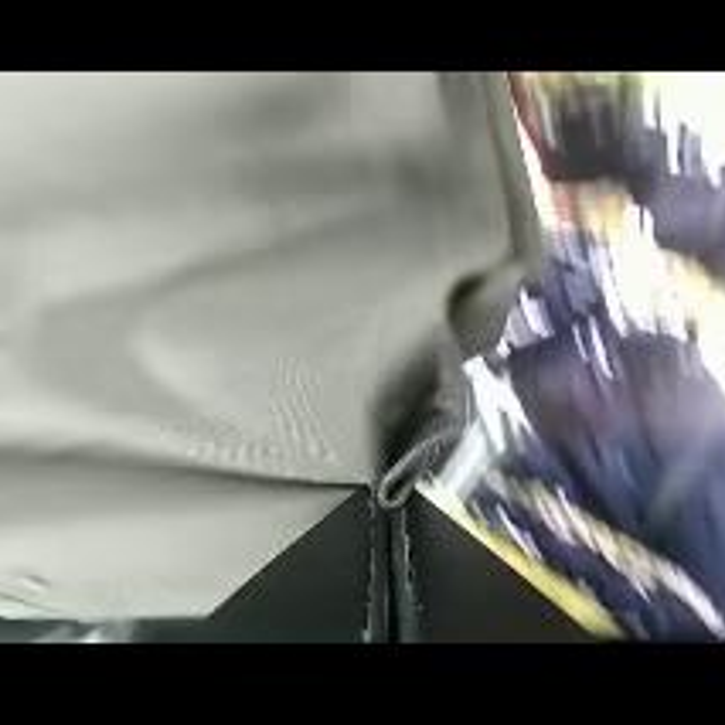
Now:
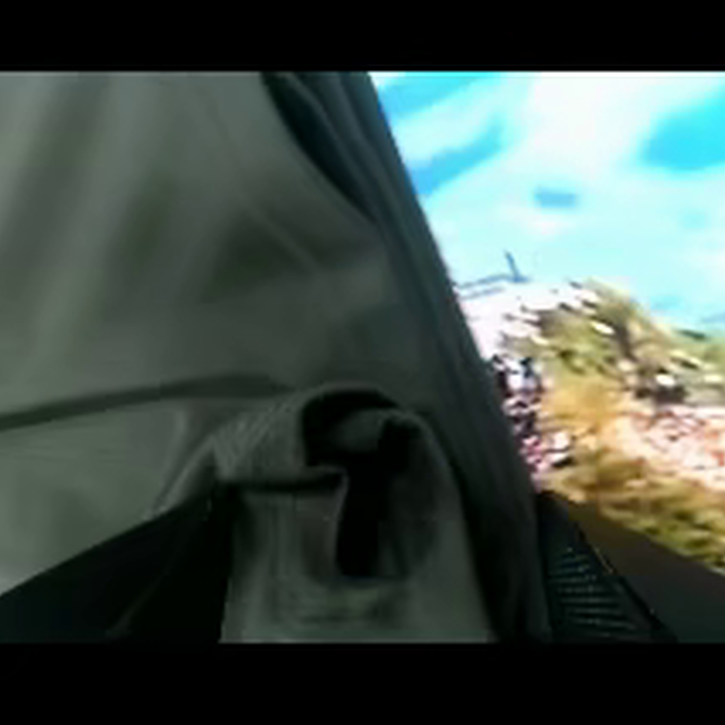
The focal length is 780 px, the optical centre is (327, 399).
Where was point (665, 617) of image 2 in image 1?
on the gripper
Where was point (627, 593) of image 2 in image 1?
on the gripper
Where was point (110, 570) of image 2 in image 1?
on the gripper
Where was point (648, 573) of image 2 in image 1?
on the gripper
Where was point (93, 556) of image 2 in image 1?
on the gripper
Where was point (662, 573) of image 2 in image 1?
on the gripper
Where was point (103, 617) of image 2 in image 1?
on the gripper
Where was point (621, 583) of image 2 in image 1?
on the gripper
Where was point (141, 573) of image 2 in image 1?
on the gripper
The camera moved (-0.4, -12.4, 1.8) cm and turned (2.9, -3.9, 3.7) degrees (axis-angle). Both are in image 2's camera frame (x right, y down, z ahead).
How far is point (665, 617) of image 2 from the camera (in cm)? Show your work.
Match in image 1: it moves with the camera, so can't triangulate
Estimated depth ~ 12.4 cm
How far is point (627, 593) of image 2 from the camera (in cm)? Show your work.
Match in image 1: it moves with the camera, so can't triangulate
Estimated depth ~ 13.4 cm
